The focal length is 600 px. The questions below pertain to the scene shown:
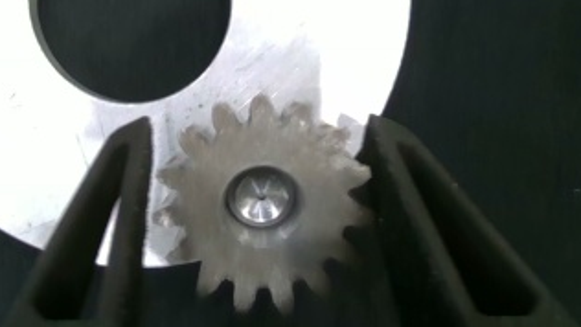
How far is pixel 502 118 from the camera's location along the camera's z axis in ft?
0.54

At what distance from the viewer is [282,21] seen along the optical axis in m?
0.15

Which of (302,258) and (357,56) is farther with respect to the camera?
(357,56)

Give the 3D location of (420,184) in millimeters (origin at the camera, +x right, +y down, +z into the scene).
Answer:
(21, 4, 105)

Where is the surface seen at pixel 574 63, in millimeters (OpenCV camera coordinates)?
(71, -26, 164)

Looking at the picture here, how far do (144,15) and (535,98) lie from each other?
0.339ft

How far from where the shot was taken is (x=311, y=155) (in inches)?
4.37

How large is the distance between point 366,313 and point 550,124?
69 mm

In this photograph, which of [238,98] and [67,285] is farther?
[238,98]

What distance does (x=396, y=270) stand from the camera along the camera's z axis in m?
0.10

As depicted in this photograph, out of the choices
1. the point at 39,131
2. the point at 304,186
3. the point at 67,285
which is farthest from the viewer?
the point at 39,131

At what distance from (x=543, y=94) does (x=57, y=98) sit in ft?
0.41

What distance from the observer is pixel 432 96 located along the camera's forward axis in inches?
6.38

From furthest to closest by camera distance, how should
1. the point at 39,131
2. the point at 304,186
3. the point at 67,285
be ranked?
the point at 39,131 > the point at 304,186 > the point at 67,285

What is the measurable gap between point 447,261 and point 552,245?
9.6 cm

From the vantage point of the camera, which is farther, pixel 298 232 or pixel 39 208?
pixel 39 208

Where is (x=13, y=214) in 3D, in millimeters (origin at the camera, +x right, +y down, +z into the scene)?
(-74, 14, 151)

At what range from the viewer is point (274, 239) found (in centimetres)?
11.1

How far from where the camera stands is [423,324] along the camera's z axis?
91 millimetres

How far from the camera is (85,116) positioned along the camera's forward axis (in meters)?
0.15

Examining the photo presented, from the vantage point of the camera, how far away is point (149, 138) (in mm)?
111

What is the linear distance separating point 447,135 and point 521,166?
0.070 feet

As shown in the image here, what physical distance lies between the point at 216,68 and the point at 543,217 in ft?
0.31
